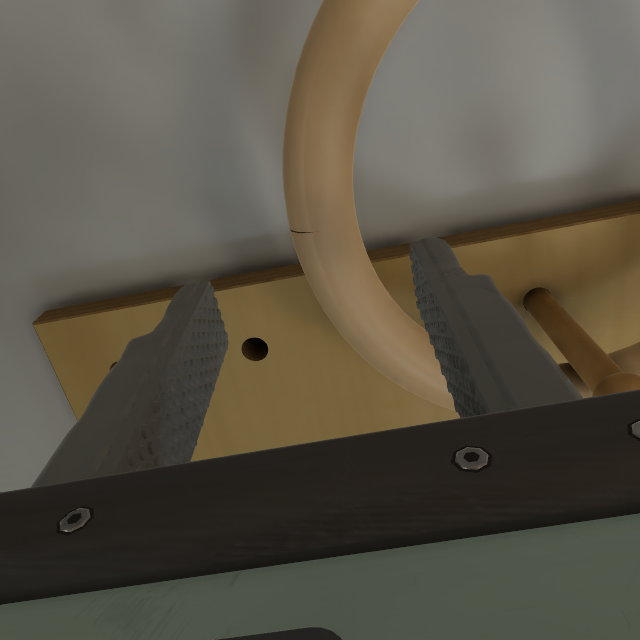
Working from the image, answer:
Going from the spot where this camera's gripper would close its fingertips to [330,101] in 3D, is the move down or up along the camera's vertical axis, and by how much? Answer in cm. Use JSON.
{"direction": "up", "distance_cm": 6.9}

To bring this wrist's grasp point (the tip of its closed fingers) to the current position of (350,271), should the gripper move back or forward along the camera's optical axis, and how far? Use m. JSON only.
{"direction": "forward", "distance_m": 0.042}

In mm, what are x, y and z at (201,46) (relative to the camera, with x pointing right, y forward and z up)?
(-60, 283, 138)

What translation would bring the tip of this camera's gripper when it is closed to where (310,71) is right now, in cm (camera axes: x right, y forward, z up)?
(-0.2, 1.1, 7.9)

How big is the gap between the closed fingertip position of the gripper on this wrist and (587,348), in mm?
134

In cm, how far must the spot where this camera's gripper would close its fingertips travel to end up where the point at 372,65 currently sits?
8.5

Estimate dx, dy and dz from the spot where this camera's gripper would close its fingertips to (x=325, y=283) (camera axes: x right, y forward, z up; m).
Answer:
(0.004, 0.044, 0.006)

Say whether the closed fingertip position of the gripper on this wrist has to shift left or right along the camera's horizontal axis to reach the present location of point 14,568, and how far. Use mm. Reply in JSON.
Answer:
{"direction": "left", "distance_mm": 35}

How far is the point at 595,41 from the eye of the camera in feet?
0.921

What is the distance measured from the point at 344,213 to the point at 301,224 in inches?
0.68

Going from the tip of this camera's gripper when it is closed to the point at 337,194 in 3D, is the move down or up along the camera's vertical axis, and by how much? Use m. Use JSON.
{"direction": "up", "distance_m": 0.040}

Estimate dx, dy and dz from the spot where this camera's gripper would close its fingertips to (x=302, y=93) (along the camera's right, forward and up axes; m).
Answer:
(-0.005, 0.015, 0.072)

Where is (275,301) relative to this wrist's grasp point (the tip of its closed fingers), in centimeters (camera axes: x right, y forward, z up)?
(-2.3, 12.5, 0.2)

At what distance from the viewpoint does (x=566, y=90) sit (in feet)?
0.954

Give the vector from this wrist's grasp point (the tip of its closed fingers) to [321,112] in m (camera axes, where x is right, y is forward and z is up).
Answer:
(0.002, 0.015, 0.065)

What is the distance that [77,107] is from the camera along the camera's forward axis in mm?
296

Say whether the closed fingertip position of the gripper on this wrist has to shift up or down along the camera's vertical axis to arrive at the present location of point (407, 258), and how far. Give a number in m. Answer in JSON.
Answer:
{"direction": "up", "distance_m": 0.024}

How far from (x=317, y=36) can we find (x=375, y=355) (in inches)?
4.97

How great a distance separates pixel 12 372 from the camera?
366 millimetres

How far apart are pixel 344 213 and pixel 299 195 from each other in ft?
0.062
